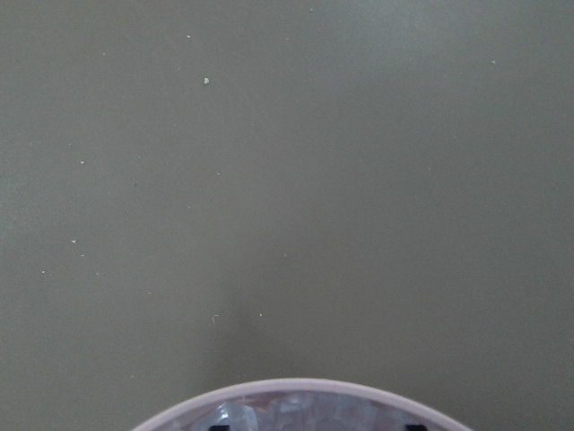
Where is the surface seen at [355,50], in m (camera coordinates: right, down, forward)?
(0.042, -0.104, 0.260)

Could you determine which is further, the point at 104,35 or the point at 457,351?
the point at 104,35

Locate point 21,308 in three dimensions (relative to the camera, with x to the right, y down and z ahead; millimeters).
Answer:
(-156, 53, 244)

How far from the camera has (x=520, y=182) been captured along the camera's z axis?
237 millimetres

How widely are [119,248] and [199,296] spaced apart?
0.186 ft

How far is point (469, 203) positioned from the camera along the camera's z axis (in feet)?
0.78

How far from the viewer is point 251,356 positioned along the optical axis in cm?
23.0

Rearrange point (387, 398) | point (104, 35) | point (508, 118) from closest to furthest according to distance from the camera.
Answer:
1. point (387, 398)
2. point (508, 118)
3. point (104, 35)

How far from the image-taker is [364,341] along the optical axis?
22.7cm

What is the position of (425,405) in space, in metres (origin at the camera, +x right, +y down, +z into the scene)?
(0.072, 0.098, 0.218)

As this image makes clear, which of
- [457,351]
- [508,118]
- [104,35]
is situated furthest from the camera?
[104,35]

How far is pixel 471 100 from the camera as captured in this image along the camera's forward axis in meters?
0.25

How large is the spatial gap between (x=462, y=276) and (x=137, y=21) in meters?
0.26

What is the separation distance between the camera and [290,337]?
23.0cm

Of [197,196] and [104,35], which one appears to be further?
[104,35]

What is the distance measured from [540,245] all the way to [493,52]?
0.12 meters

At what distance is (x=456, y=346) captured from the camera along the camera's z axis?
22.3cm

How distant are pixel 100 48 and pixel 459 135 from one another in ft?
0.77

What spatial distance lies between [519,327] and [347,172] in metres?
0.12

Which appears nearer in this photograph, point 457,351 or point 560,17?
point 457,351

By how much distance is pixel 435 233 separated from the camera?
0.23 metres

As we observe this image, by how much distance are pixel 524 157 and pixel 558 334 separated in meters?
0.10

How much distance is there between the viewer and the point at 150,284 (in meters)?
0.24
